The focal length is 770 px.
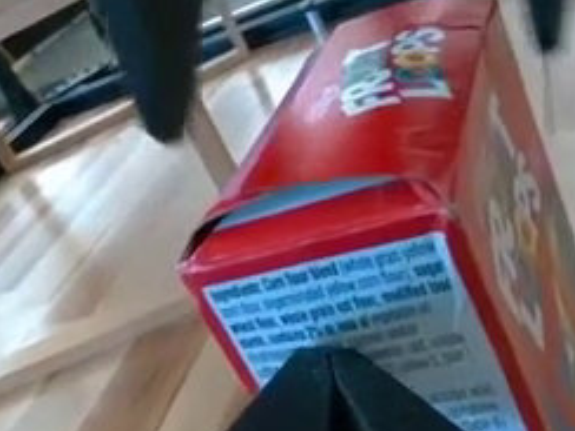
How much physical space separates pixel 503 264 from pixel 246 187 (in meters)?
0.04

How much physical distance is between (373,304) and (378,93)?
0.04 metres

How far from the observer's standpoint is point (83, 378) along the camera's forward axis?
0.33 meters

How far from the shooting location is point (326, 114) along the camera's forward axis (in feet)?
0.38

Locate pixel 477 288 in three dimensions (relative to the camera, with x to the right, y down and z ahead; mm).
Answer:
(24, 9, 97)

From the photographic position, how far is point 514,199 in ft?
0.40

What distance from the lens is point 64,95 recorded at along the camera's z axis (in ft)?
2.58

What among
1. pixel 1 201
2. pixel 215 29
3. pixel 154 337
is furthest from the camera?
pixel 215 29

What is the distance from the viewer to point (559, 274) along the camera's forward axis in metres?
0.14

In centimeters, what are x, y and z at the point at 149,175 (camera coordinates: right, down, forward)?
(-9.5, -2.7, 52.5)

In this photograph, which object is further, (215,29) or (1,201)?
(215,29)

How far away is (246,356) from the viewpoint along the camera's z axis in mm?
110

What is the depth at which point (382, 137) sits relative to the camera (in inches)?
4.11

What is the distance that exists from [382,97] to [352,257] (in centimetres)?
3.0

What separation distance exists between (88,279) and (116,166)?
0.558 feet

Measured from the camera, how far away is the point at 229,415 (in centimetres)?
26.8

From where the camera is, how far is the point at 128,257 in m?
0.42

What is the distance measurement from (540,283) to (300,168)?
47 mm

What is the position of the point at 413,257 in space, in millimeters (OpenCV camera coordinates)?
(15, 5, 95)

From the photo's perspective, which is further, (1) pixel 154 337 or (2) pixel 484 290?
(1) pixel 154 337

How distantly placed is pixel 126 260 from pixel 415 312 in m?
0.34

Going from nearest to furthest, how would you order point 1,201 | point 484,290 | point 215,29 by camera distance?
1. point 484,290
2. point 1,201
3. point 215,29
